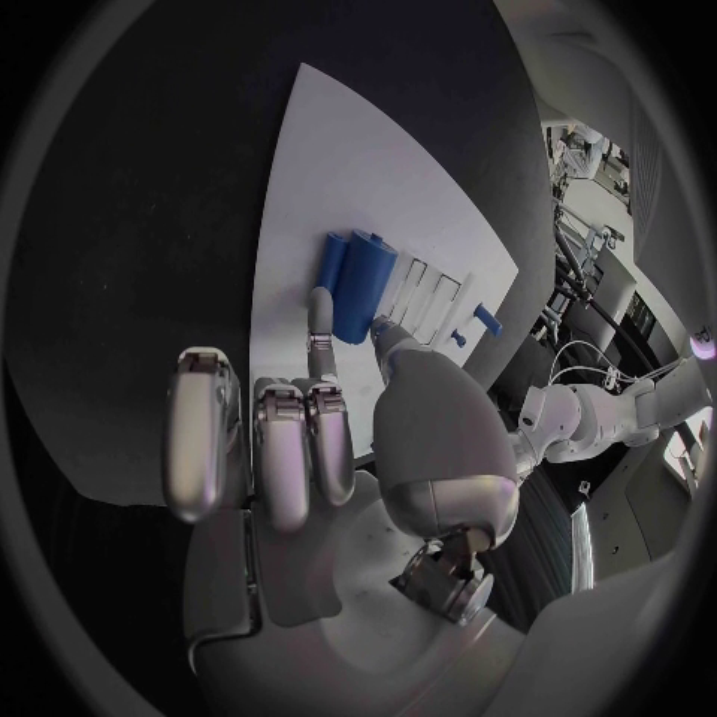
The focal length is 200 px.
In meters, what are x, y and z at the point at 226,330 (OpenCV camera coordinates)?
(-0.092, -0.016, 0.128)

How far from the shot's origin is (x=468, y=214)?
16.2 cm

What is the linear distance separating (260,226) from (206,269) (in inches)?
1.60

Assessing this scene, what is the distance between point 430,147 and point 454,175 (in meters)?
0.036

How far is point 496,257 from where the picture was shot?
0.221 m

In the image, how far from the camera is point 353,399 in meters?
0.243

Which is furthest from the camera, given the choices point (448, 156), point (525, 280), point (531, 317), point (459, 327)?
point (531, 317)

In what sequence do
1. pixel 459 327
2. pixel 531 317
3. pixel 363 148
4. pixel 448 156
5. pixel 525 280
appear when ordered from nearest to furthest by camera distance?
pixel 363 148 < pixel 448 156 < pixel 459 327 < pixel 525 280 < pixel 531 317

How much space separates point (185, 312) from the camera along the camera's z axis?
0.349 feet

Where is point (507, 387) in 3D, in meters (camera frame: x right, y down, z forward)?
(1.099, 0.171, 1.188)

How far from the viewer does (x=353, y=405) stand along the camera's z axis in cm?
25.1

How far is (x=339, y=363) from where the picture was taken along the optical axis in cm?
19.7

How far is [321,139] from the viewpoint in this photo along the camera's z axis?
0.087 m

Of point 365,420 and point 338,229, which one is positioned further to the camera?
point 365,420

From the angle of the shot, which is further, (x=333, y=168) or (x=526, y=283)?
(x=526, y=283)

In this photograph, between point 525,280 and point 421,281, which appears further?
point 525,280

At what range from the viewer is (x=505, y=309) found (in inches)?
13.52

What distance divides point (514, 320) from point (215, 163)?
59.2 cm

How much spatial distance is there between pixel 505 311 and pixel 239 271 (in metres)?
0.460

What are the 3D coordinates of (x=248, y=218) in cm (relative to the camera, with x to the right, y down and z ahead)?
(-6.1, -6.5, 9.8)

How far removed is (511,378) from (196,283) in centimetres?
161.2

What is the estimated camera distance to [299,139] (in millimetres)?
82

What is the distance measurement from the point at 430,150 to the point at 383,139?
0.145 feet
